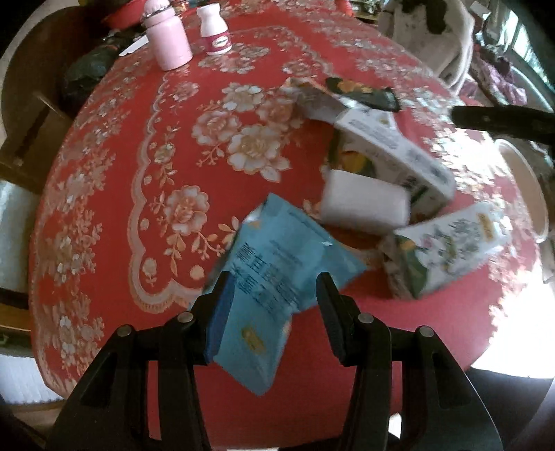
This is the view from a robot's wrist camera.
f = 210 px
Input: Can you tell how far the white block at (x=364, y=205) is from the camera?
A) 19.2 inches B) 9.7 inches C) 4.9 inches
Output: C)
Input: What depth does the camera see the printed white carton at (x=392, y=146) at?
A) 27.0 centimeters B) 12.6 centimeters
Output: B)
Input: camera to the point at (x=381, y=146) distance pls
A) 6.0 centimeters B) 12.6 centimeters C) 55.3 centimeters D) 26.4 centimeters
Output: B)
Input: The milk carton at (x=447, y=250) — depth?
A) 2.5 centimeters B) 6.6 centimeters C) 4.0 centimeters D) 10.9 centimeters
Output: D)
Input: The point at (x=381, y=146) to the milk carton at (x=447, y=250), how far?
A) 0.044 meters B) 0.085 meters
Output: B)
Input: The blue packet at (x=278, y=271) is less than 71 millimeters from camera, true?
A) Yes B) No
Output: B)
